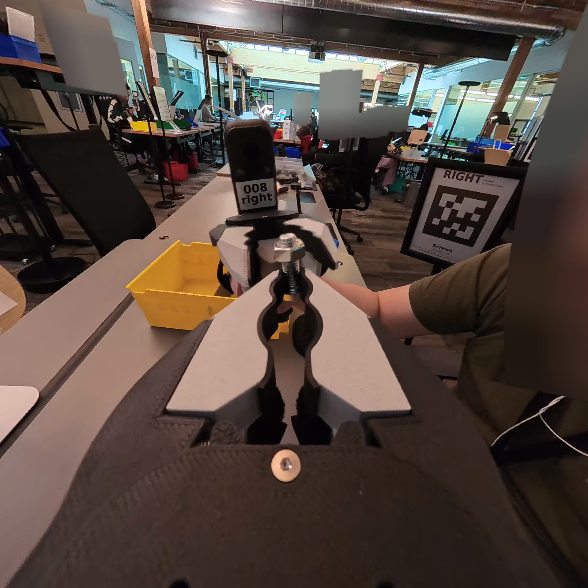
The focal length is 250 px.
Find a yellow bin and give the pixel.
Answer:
[178,286]

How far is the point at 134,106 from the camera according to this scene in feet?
12.60

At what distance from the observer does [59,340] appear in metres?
0.46

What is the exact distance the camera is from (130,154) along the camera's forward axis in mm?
4656

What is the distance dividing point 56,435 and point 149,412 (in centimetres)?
41.3

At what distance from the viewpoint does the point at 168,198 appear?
11.235 ft

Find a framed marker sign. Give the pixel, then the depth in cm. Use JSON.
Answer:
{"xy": [458, 213], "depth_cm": 72.2}

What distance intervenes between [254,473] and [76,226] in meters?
3.37

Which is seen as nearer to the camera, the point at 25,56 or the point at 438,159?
the point at 438,159

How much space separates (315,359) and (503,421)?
1.336ft

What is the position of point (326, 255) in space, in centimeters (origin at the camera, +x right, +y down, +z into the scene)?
(1.9, -2.3, 14.6)

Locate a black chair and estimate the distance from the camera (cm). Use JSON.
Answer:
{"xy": [86, 187], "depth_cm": 85.3}

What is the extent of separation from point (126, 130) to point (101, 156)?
3359 millimetres

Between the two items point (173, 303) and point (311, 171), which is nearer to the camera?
point (173, 303)

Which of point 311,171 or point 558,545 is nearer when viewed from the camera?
point 558,545

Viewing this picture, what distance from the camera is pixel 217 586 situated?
0.04 m

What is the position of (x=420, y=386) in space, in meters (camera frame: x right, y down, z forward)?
(0.036, 0.026, 0.070)

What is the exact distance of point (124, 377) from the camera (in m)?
0.40

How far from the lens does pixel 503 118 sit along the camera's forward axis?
166.14 inches

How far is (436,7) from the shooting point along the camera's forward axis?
4142 millimetres

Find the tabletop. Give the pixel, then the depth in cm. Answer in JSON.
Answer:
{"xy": [63, 334], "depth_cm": 46.6}
